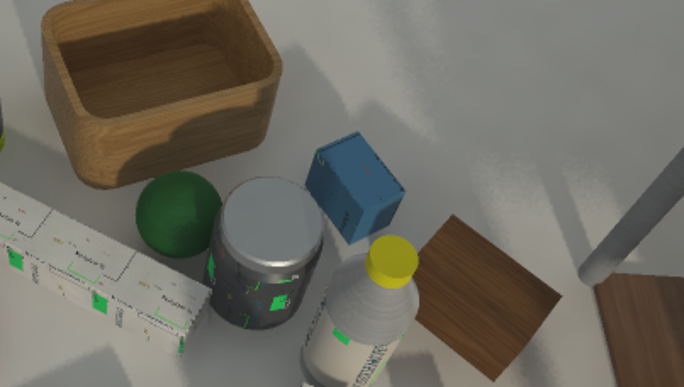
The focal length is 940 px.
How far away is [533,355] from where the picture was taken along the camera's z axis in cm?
74.9

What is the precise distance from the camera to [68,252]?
2.180ft

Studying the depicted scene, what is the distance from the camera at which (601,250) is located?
76.3 cm

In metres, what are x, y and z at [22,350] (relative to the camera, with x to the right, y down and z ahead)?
(-0.226, 0.112, 0.659)

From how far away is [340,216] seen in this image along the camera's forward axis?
0.76 m

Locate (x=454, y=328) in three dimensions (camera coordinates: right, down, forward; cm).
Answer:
(8.2, 9.9, 71.8)

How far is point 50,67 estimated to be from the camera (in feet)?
2.36

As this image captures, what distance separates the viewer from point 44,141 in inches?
29.78

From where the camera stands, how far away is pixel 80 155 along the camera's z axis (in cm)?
71.4

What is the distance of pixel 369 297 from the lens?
23.30 inches

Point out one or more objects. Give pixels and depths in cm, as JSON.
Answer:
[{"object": "ball", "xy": [177, 214], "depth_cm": 67.6}]
